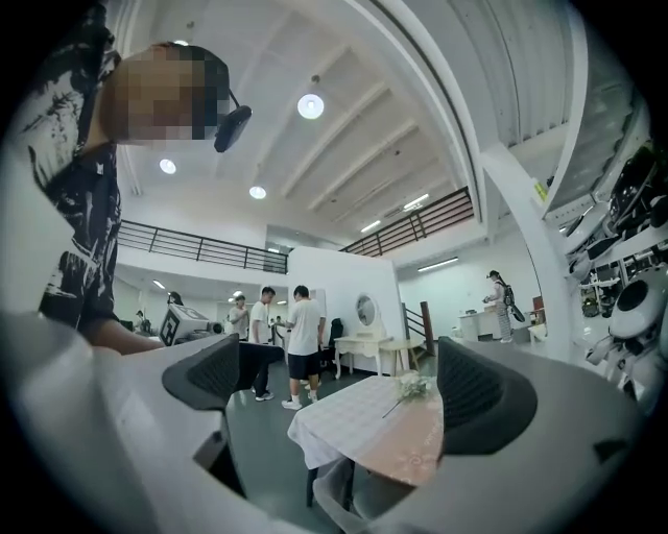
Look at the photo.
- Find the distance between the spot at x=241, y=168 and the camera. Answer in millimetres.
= 4791
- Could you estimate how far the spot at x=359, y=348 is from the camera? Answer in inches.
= 95
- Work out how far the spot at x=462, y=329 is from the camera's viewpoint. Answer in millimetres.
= 3208
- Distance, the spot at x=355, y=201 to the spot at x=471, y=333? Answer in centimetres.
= 659
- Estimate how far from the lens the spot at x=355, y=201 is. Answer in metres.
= 7.02
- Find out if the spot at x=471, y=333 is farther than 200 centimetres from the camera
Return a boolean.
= true
